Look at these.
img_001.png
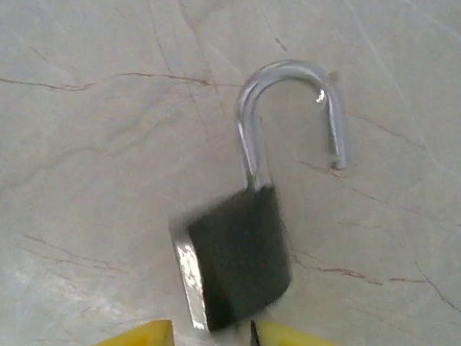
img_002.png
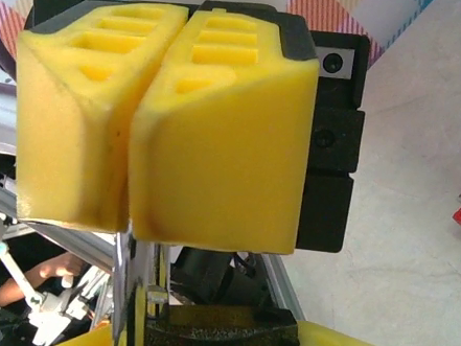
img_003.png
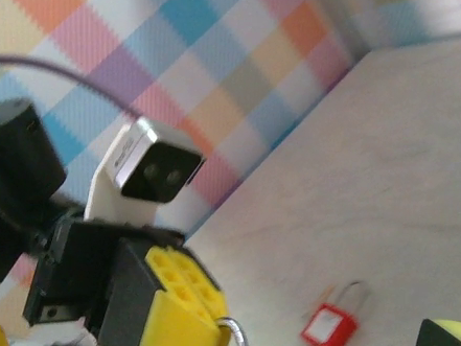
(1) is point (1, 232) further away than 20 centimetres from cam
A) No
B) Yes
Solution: B
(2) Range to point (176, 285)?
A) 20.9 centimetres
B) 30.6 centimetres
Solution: A
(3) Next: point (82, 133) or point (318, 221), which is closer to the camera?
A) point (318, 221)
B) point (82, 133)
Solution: A
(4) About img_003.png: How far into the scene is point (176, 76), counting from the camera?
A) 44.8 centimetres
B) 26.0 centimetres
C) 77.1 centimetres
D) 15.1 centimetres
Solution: C
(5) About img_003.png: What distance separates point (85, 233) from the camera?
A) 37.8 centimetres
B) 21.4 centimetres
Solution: B
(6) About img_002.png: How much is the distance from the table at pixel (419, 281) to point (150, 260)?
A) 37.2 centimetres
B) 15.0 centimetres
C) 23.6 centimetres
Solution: A
